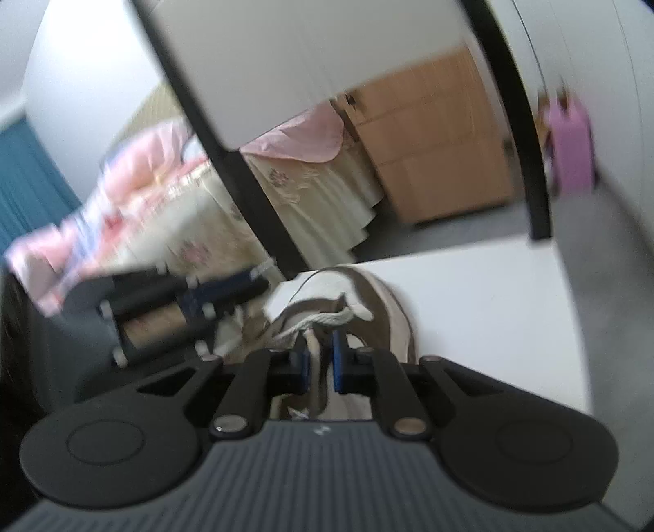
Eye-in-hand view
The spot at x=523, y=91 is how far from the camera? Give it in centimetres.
16.7 cm
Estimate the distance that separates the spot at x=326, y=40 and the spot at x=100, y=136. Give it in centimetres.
231.3 cm
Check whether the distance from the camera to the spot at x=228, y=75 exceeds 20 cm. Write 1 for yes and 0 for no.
1
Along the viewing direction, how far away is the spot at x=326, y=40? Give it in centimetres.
21.5 cm
